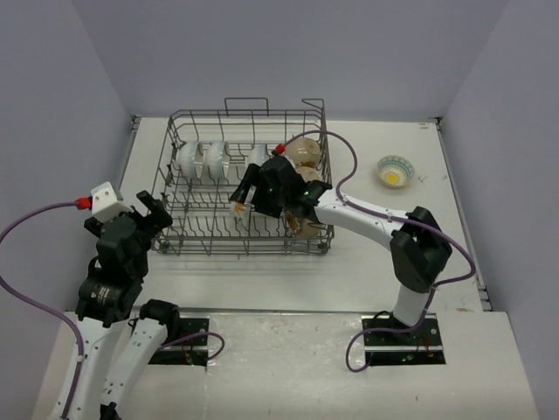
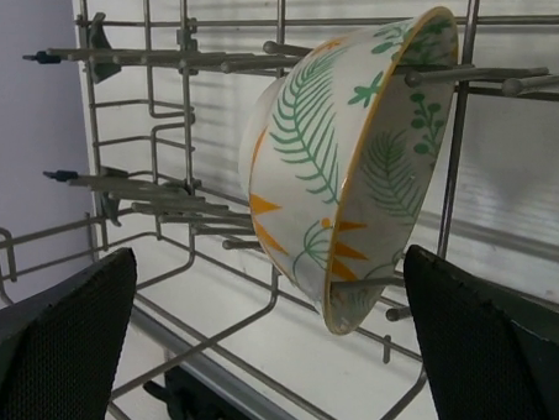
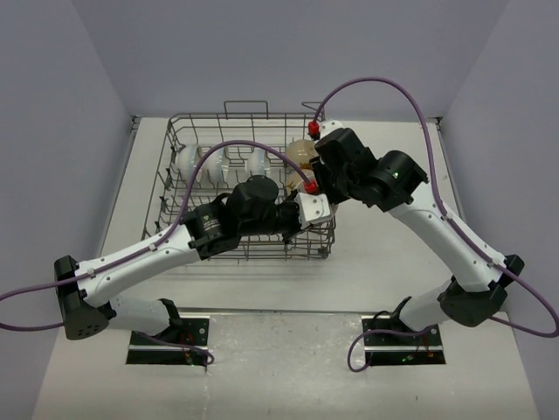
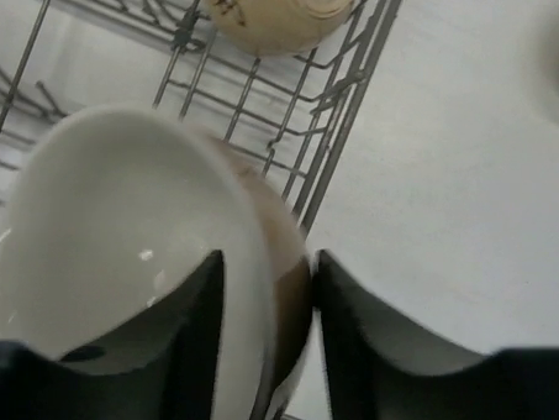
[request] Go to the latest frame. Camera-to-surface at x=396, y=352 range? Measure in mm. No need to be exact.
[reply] By my estimate, the surface at x=396, y=352 is 74 mm from the camera.
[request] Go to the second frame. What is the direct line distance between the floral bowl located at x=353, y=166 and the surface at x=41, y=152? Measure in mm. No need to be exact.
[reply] Measured in 3D, the distance from the floral bowl located at x=353, y=166 to the surface at x=41, y=152 is 547 mm.
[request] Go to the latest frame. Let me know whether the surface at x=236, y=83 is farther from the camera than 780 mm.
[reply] No.
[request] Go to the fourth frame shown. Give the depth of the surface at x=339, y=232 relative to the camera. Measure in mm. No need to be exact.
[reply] The surface at x=339, y=232 is at a depth of 449 mm.
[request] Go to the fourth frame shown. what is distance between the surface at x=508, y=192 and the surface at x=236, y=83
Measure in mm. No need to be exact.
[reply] As the crow flies, the surface at x=508, y=192 to the surface at x=236, y=83 is 274 mm.
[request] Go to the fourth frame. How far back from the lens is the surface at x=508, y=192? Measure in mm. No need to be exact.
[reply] The distance between the camera and the surface at x=508, y=192 comes out to 458 mm.
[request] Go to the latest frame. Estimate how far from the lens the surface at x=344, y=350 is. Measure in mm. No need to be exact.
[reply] Measured from the camera, the surface at x=344, y=350 is 76 mm away.
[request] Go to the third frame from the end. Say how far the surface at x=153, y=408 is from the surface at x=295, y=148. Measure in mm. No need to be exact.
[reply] A straight line from the surface at x=153, y=408 to the surface at x=295, y=148 would be 516 mm long.
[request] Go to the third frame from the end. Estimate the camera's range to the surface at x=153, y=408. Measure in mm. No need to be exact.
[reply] The range from the camera to the surface at x=153, y=408 is 565 mm.
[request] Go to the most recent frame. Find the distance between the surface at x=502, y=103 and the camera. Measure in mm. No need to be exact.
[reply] The surface at x=502, y=103 has a depth from the camera of 444 mm.
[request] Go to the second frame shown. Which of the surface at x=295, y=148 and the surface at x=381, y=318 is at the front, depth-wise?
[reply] Comparing the surface at x=295, y=148 with the surface at x=381, y=318, the nearer to the camera is the surface at x=295, y=148.
